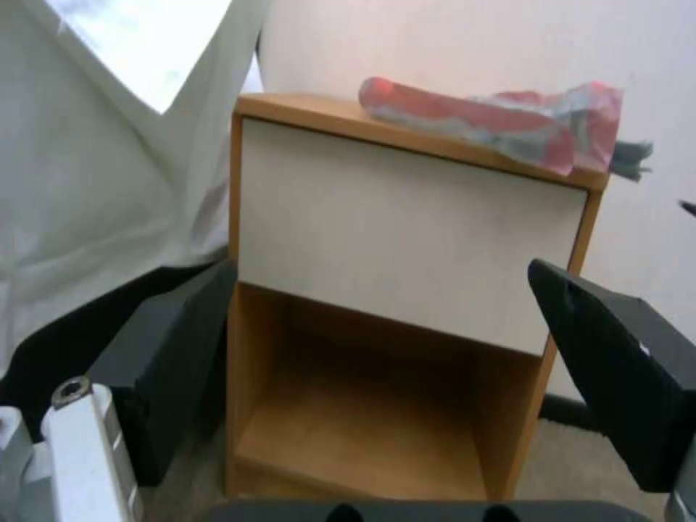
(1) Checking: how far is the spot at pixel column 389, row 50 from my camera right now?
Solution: 25.1 in
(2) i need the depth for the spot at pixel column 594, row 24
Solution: 22.9 in
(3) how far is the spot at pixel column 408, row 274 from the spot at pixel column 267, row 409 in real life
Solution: 12.5 in
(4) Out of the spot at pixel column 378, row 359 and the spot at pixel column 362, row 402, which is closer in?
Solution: the spot at pixel column 362, row 402
